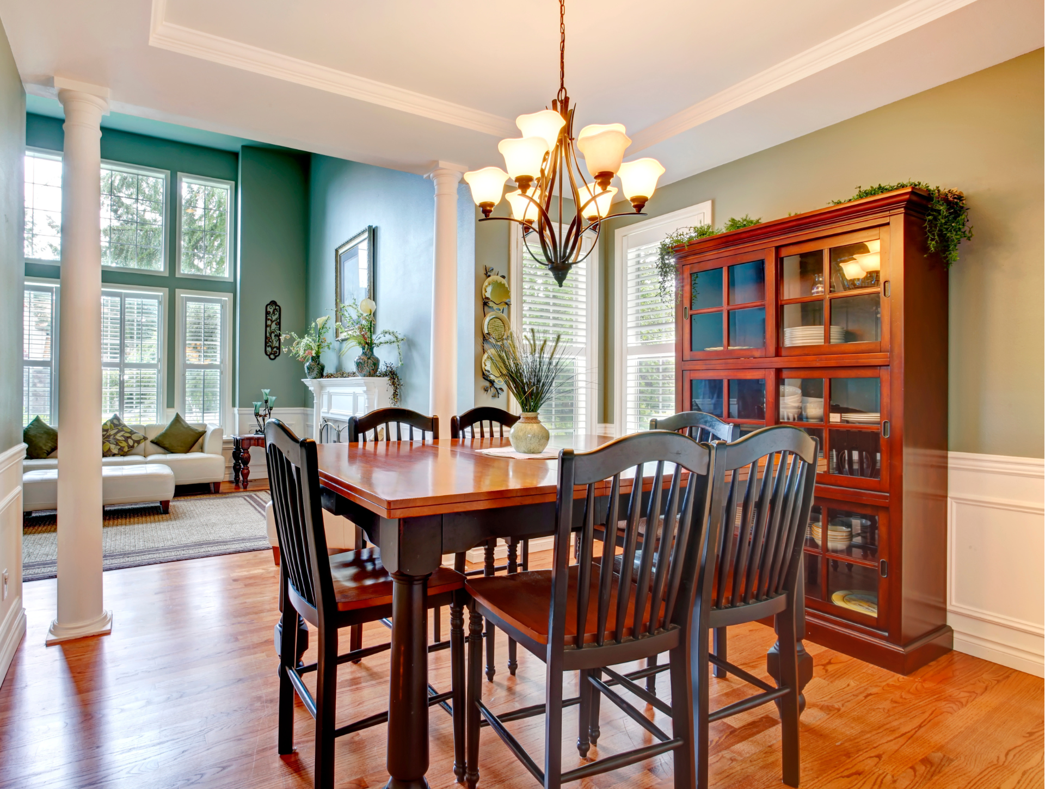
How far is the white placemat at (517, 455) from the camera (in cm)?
225.4
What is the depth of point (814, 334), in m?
2.770
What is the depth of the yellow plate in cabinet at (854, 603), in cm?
258.4
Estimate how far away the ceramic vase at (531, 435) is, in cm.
219.7
